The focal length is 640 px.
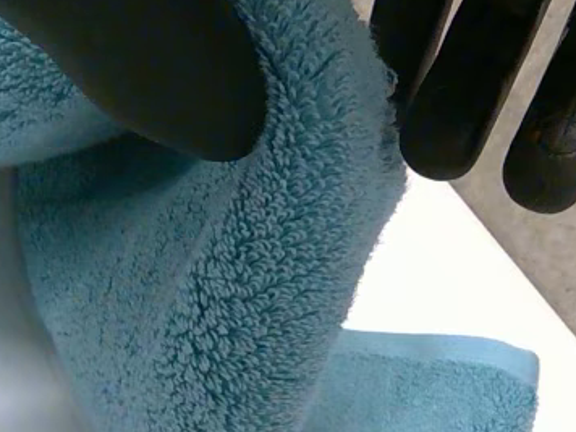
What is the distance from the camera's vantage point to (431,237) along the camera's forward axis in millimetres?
565

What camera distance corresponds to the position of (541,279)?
0.651 m

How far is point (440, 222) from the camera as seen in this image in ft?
1.978

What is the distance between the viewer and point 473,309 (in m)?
0.517

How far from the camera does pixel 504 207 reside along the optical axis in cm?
67.5

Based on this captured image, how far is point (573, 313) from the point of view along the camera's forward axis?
63.3 centimetres

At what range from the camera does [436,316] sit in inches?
18.56

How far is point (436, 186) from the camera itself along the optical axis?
2.205 feet

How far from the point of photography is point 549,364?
54.2 cm
